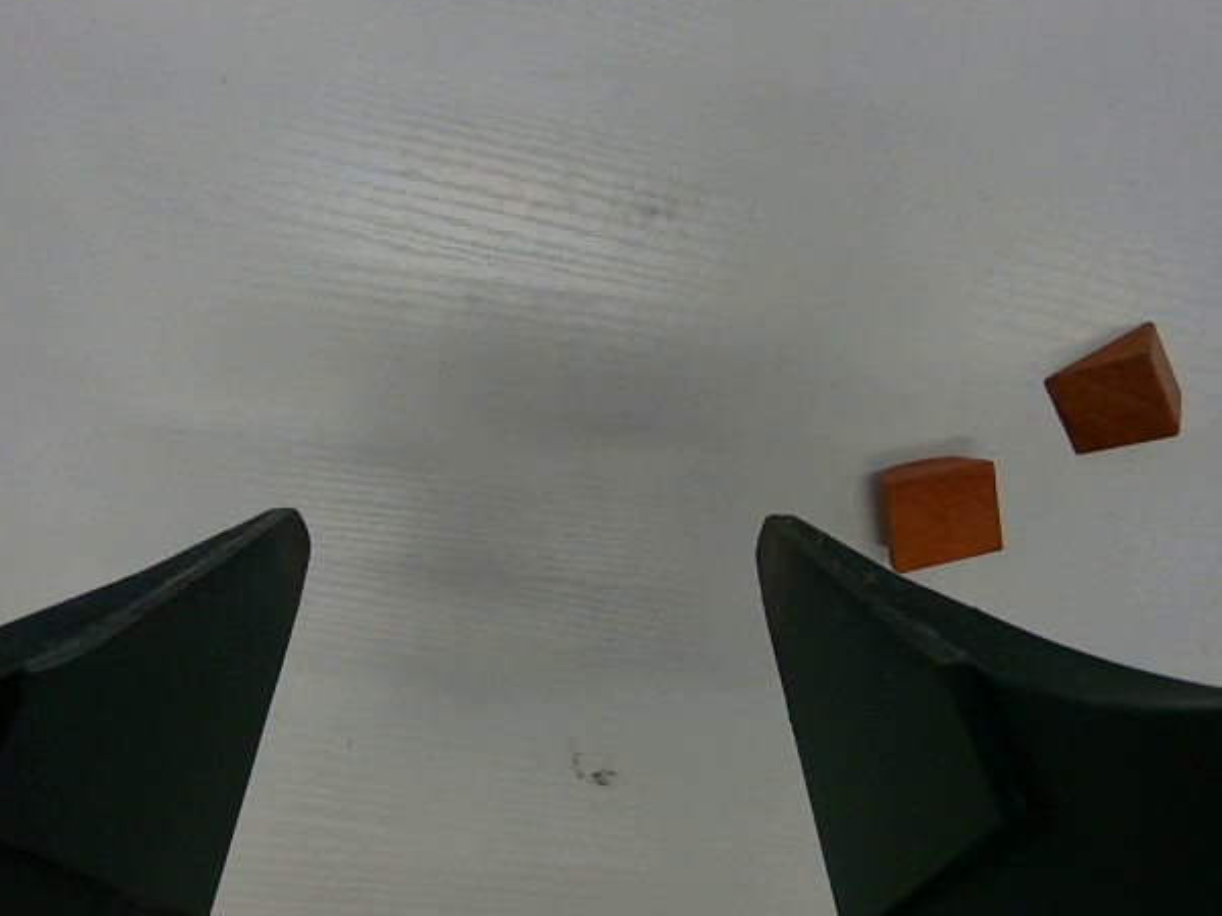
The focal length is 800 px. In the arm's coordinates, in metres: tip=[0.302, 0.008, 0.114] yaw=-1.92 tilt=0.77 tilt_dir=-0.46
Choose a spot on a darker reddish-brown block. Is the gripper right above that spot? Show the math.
Darker reddish-brown block: pixel (1114, 396)
Going straight down, the gripper lands at: (510, 455)
Error right in the picture ≈ 0.189 m
Error up in the picture ≈ 0.019 m
Picture right, in the arm's axes = (cos(yaw), sin(yaw)) = (cos(-1.92), sin(-1.92)) = (-0.342, -0.940)
Picture up, in the arm's axes = (-sin(yaw), cos(yaw)) = (0.940, -0.342)
Move = error right · picture right + error up · picture up = 0.189 · (-0.342, -0.940) + 0.019 · (0.940, -0.342) = (-0.047, -0.184) m
Goal = tip + move = (0.302, 0.008) + (-0.047, -0.184) = (0.255, -0.176) m
Distance to move = √((-0.047)² + (-0.184)²) = 0.190 m
Lined up (within 0.02 m)? 0.190 ≥ 0.02, so no
